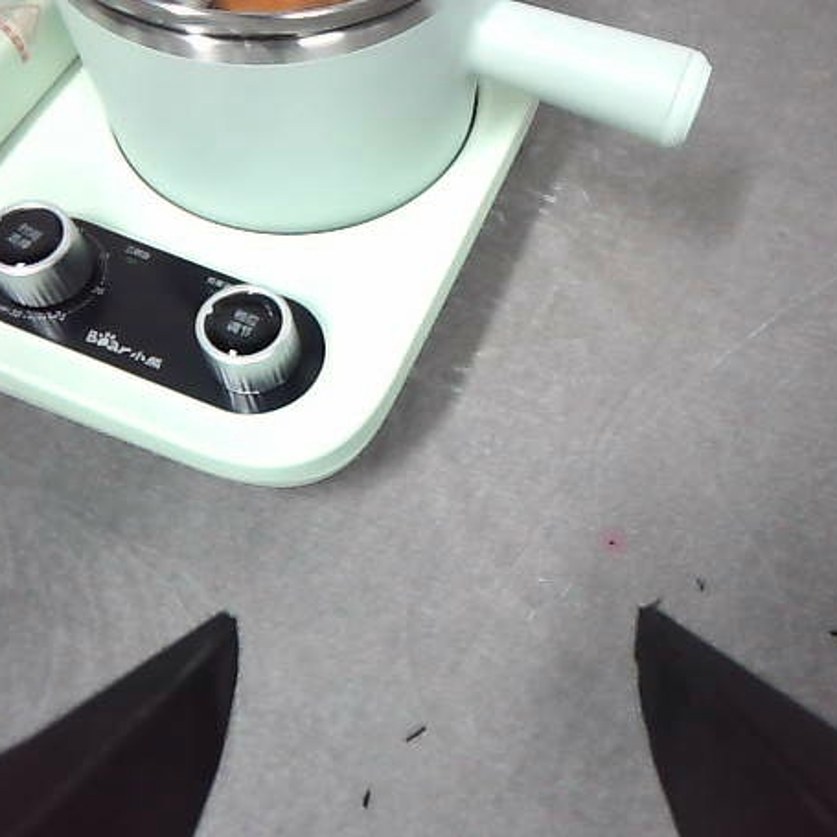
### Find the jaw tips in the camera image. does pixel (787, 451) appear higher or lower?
Higher.

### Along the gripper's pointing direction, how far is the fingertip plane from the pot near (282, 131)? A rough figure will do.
189 millimeters.

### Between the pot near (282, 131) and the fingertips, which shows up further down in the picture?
The fingertips.

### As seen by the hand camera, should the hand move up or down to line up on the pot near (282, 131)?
Up.

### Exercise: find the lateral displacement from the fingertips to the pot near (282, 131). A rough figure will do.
Left by 51 millimeters.

